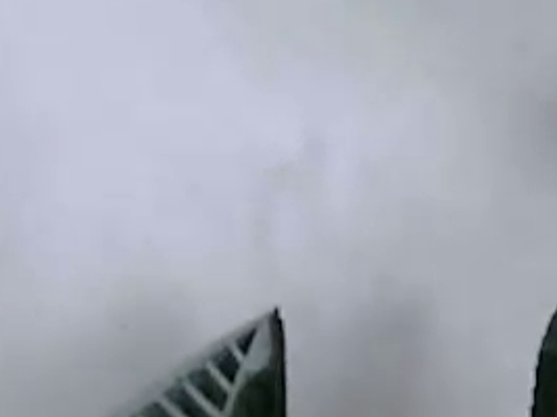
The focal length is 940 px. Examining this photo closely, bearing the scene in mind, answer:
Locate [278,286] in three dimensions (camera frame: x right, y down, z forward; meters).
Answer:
(0.000, 0.013, 0.159)

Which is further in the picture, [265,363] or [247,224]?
[247,224]

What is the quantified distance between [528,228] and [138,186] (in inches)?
2.75

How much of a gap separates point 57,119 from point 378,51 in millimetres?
63

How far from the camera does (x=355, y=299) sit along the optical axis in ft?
0.509

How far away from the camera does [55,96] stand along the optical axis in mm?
185

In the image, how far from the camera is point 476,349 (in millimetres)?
147

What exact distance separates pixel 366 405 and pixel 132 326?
4.2 centimetres

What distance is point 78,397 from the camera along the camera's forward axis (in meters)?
0.159

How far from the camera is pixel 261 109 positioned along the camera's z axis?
0.174 metres

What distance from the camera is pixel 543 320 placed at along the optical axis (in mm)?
147

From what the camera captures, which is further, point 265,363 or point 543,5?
point 543,5

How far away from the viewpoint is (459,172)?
0.160 m

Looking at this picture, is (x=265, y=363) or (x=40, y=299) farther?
(x=40, y=299)

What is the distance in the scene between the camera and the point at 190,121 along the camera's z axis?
17.6 centimetres

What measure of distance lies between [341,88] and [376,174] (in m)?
0.019

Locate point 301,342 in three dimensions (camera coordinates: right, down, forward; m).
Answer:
(0.004, 0.022, 0.154)

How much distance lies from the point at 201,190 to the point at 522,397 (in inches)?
2.59

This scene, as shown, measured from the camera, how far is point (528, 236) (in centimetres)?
15.3

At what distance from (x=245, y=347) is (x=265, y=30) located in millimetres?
76

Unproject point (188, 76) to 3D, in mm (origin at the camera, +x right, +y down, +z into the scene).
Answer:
(-17, -25, 180)
